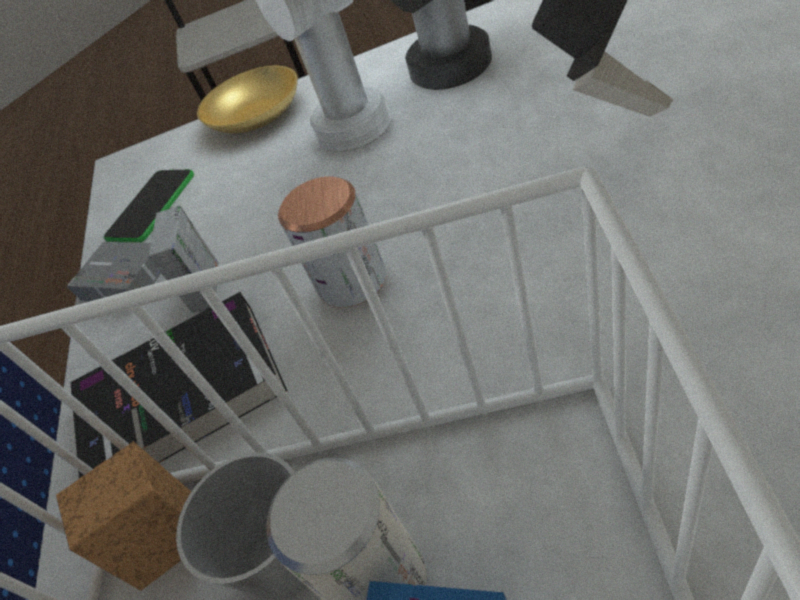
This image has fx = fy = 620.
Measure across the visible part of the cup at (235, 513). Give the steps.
Physical size ≈ 8.7 cm
Endpoints: (230, 459), (244, 591)
Apparent size = sqrt((244 - 230)^2 + (591 - 459)^2) = 133 px
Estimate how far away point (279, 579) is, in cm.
40.0
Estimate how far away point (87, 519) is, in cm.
42.0
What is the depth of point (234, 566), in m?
0.44
